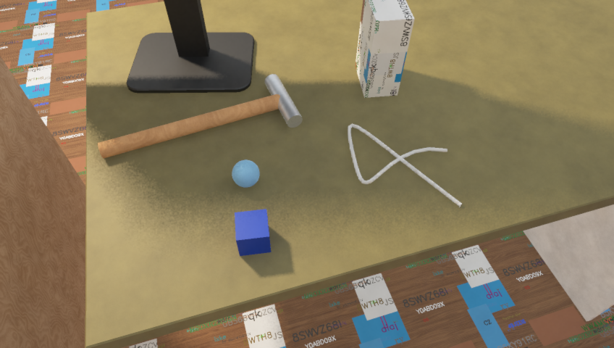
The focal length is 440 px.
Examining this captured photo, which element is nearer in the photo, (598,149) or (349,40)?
(598,149)

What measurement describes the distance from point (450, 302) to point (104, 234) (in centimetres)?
121.5

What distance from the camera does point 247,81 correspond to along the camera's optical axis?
77.4 centimetres

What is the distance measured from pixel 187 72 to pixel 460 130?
485mm

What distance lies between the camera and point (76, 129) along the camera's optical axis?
6.406ft

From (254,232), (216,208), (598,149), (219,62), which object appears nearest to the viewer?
(254,232)

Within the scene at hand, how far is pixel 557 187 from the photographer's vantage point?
649mm

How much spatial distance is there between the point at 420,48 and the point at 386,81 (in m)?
0.17

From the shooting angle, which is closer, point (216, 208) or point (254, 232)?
point (254, 232)

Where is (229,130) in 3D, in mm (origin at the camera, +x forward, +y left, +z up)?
(715, 127, 72)

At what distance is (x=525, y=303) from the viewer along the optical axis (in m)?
1.47

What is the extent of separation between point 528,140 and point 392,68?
0.25 m

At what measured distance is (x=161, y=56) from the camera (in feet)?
2.68

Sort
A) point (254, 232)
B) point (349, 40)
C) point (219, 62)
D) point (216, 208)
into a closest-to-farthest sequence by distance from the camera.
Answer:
point (254, 232) → point (216, 208) → point (219, 62) → point (349, 40)

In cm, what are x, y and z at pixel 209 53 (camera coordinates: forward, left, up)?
(82.3, 18.3, 22.7)

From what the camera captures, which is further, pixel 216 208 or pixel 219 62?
pixel 219 62

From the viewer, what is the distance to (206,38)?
80.3 cm

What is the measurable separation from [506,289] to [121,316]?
1.36 meters

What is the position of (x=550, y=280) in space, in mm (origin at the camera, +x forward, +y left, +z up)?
(1527, -851, -371)

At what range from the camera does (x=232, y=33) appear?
86.2cm

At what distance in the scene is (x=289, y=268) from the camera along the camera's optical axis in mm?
564

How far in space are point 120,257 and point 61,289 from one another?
20.74 inches

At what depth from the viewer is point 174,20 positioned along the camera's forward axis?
29.78 inches
